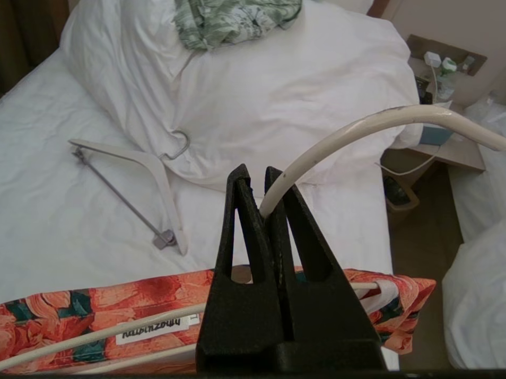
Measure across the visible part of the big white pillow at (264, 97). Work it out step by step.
Physical size ≈ 96.4 cm
Opposite edges: (92, 95), (417, 99)
Apparent size = √((417 - 92)² + (99 - 95)²) = 325 px
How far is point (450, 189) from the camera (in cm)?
163.2
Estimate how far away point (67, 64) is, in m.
1.132
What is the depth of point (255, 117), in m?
0.822
